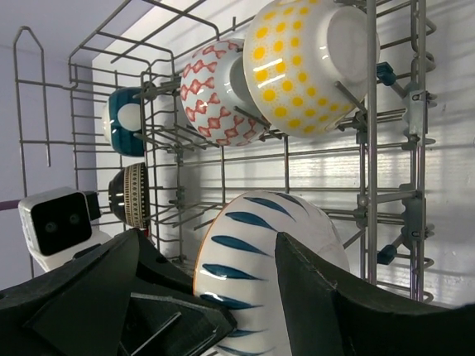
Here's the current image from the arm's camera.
To be in line with the yellow-spotted bowl seen at (304, 45), the fingertips should slide 6.6cm to the right.
The gap between the jaw tips and the red-patterned bowl seen at (214, 89) is about 20.2cm.
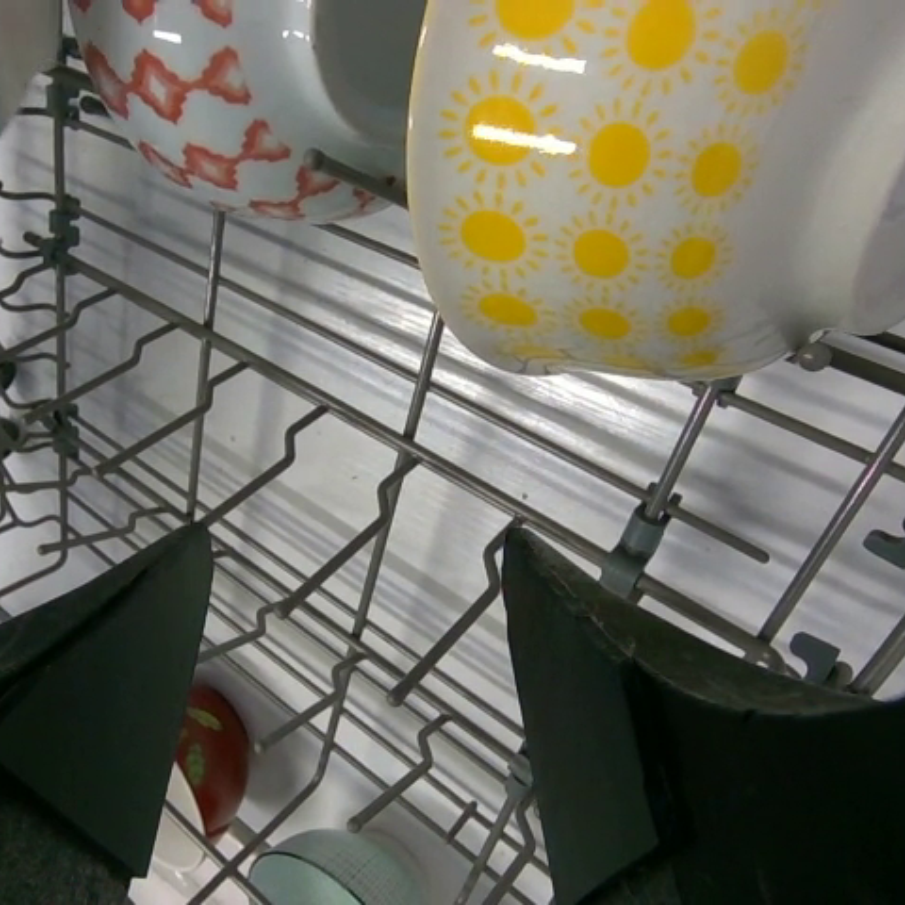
To be in line with the rack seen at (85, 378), the fingertips should slide 16.6cm to the left.
The gap between the jaw tips and the red bowl seen at (215, 745) is about 33.4cm.
